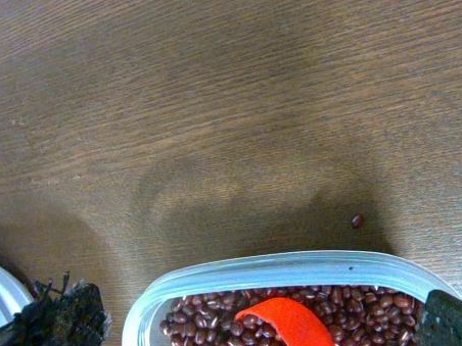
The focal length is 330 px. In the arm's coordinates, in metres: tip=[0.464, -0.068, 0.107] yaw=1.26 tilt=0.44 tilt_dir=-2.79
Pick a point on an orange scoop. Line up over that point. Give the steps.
Orange scoop: at (296, 325)
Where the gripper would land: (295, 258)
Gap right in the image ~ -0.001 m
Gap up in the image ~ -0.035 m
Image right, in the arm's axes = (cos(yaw), sin(yaw)) = (cos(1.26), sin(1.26)) = (0.306, 0.952)
Image up, in the arm's axes = (-sin(yaw), cos(yaw)) = (-0.952, 0.306)
Move = gap right * image right + gap up * image up = -0.001 * (0.306, 0.952) + (-0.035) * (-0.952, 0.306) = (0.033, -0.012) m
Target = tip + move = (0.464, -0.068) + (0.033, -0.012) = (0.497, -0.080) m
Length of the move = sqrt(0.033**2 + (-0.012)**2) = 0.035 m
Lined up before the move (within 0.02 m)? 0.035 >= 0.02, so no
